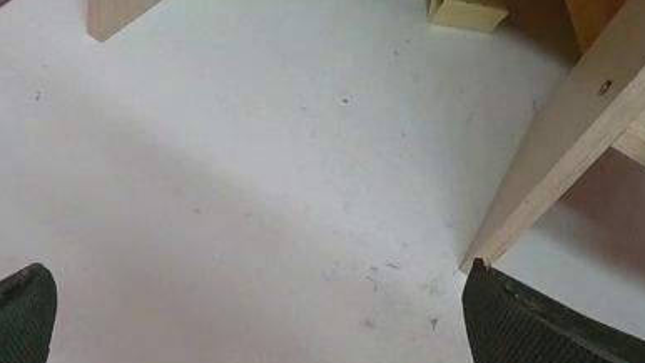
Operator: Give the distance from the end effector fingertips to the small yellow block. In m, please. Return JSON.
Robot: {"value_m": 0.376}
